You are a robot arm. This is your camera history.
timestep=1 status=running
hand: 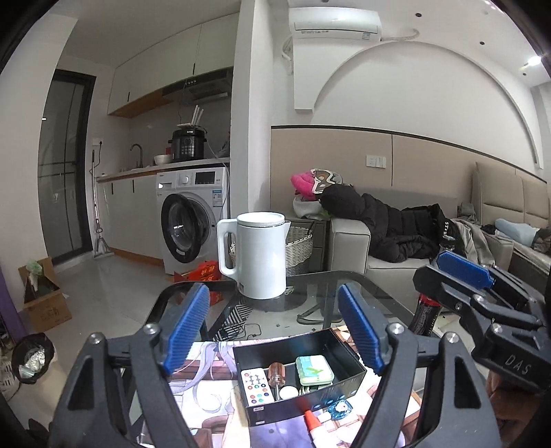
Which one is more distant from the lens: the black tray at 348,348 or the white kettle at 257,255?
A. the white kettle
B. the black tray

A

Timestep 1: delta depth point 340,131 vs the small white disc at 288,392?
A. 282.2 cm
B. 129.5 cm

B

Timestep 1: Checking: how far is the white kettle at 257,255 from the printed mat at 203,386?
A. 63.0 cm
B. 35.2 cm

B

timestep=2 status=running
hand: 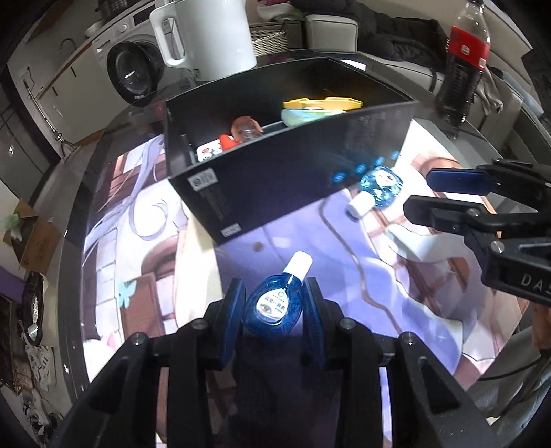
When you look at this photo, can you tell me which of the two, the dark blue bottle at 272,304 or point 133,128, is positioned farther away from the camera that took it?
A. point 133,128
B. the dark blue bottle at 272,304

A

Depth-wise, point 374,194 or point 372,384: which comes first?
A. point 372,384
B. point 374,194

A

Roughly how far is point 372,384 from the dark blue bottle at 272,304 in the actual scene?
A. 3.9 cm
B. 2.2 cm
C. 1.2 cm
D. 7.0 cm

D

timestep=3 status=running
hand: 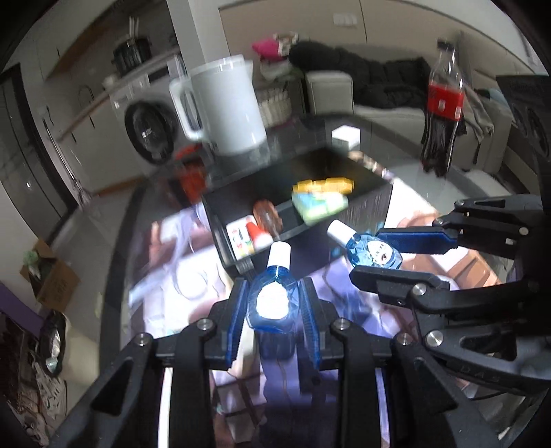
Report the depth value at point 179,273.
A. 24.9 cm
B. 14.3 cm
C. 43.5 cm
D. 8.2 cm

A

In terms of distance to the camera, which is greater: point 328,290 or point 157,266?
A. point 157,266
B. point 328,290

A

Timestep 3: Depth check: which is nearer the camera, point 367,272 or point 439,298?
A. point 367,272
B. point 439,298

B

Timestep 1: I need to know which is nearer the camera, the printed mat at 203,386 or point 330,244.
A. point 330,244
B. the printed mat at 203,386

B

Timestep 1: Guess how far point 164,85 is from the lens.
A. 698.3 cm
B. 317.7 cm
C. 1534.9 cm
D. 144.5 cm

D

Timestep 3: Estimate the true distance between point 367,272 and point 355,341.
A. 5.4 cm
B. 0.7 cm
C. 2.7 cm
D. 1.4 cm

A

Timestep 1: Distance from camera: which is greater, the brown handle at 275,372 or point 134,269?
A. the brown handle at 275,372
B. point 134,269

B

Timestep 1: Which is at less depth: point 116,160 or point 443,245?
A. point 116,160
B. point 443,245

B

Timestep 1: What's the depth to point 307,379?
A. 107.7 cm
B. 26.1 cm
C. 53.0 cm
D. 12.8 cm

B

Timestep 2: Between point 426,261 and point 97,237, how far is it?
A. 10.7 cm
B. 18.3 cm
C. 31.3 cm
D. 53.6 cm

C

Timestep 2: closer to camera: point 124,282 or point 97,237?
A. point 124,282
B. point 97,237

A

